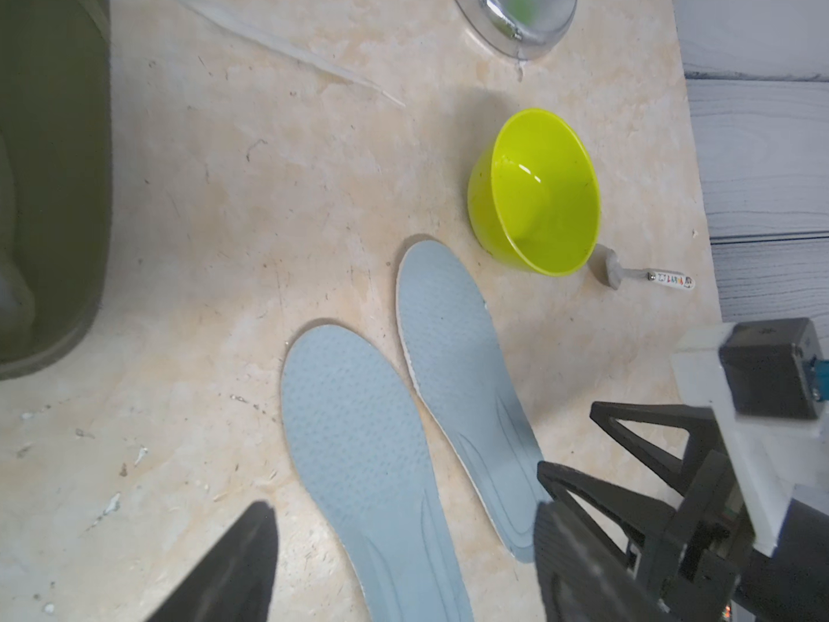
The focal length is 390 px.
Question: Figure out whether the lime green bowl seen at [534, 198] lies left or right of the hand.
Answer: From what I can see, right.

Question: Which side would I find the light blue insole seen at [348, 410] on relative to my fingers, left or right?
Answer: Confirmed: left.

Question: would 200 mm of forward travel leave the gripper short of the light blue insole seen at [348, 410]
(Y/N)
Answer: N

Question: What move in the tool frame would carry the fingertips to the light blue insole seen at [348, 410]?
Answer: It's 26 mm to the left, 81 mm down and 119 mm forward in the gripper's frame.

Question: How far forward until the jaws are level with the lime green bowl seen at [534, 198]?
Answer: 255 mm along the approach axis.

